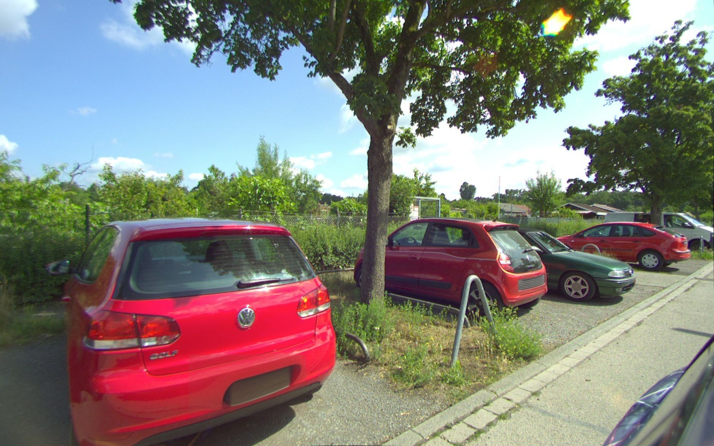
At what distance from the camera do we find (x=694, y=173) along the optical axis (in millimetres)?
15607

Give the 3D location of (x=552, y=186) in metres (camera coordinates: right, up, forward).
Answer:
(15.83, 2.45, 29.20)

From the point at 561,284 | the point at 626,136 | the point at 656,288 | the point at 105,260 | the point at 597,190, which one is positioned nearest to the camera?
the point at 105,260

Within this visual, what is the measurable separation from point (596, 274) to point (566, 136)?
42.1ft

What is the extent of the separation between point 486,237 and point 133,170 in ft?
32.8

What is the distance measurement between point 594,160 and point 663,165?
9.40 feet

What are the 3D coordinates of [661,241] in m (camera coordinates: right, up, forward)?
(9.82, -0.69, 11.71)

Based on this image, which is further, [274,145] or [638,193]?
[274,145]

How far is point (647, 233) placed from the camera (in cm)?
1208

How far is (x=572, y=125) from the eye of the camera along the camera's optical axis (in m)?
18.0

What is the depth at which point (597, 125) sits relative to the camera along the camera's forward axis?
19.9 m

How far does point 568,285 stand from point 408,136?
15.2ft

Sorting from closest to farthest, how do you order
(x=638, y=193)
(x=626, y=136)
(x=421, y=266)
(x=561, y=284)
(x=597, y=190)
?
(x=421, y=266)
(x=561, y=284)
(x=626, y=136)
(x=638, y=193)
(x=597, y=190)

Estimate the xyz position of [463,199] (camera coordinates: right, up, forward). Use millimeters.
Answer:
(21541, 3629, 71239)

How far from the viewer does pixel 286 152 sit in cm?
3182

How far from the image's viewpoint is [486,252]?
5621 millimetres

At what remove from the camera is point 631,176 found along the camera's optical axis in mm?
16909

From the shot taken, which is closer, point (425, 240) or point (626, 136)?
point (425, 240)

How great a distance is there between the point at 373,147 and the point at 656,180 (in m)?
17.1

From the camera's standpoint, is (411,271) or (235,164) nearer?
(411,271)

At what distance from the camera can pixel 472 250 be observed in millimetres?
5779

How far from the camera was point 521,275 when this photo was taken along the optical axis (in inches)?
216

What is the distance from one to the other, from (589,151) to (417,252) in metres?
15.0
